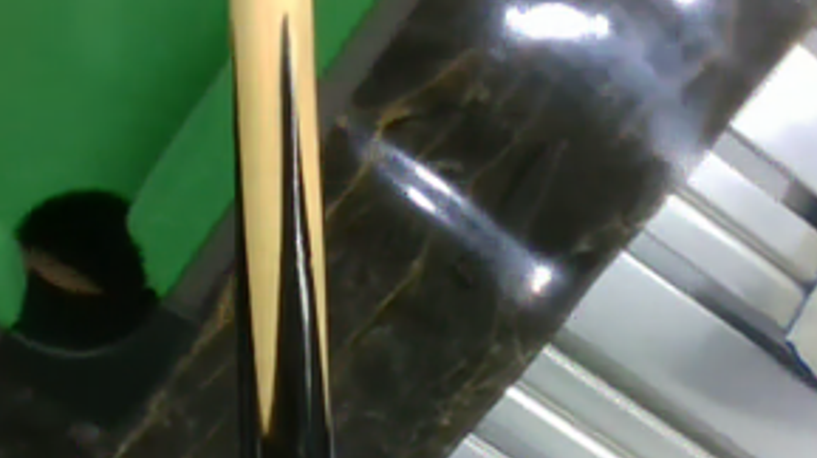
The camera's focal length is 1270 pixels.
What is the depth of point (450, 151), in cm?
37.2
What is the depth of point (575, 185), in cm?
37.9
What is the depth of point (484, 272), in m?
0.39
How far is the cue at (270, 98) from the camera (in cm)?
16.1
